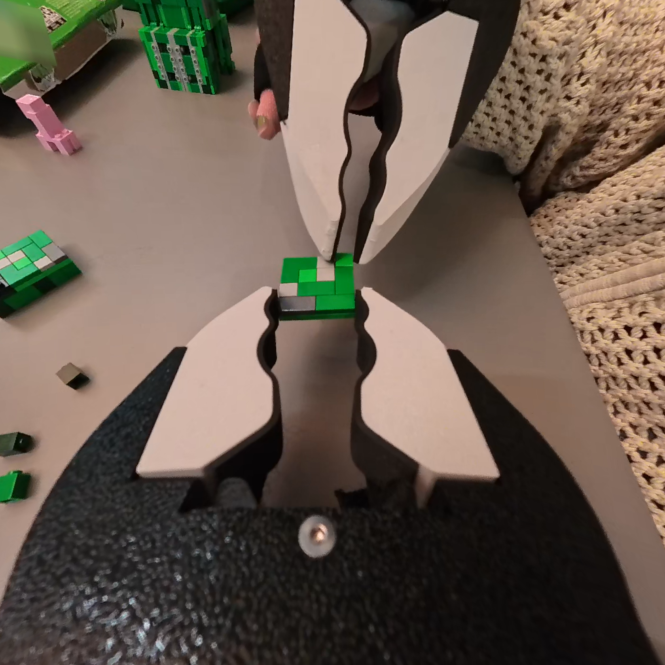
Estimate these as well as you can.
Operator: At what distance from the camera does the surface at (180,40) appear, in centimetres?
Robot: 27.8 centimetres.
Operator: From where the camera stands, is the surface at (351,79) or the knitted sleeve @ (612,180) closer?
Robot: The surface at (351,79).
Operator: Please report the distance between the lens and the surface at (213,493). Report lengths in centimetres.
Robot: 6.5 centimetres.
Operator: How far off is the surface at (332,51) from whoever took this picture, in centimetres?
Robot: 10.7 centimetres.
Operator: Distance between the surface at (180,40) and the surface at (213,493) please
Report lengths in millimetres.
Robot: 396 millimetres.
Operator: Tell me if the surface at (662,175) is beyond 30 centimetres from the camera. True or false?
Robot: False.
